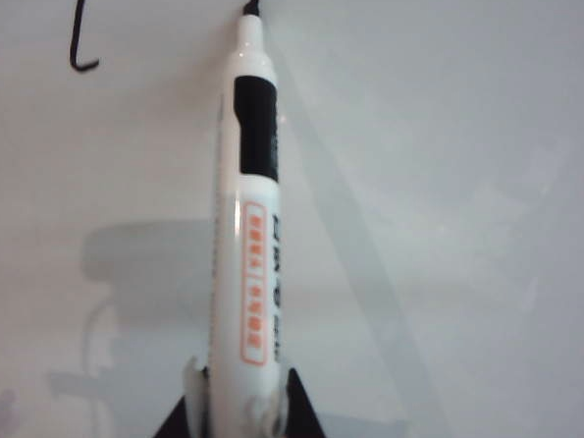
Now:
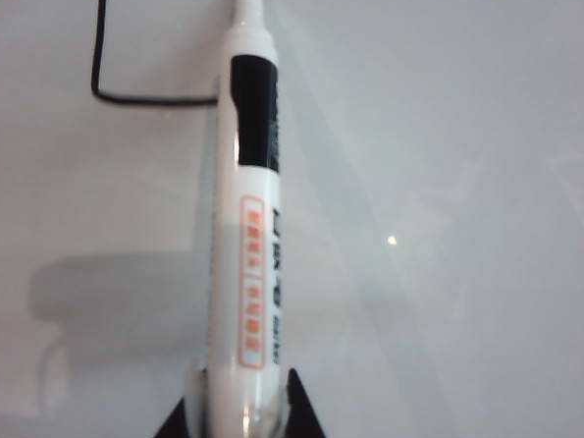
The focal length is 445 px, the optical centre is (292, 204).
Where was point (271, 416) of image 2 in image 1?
moved
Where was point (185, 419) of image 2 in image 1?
on the gripper
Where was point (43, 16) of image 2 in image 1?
out of view
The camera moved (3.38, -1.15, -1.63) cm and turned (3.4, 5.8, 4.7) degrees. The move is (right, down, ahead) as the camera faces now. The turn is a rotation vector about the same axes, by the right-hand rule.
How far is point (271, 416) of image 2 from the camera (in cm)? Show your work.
In image 1: it moved, so can't triangulate
Depth by eye ≈ 8.4 cm
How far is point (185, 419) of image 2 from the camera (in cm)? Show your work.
In image 1: it moves with the camera, so can't triangulate
Depth by eye ≈ 8.1 cm
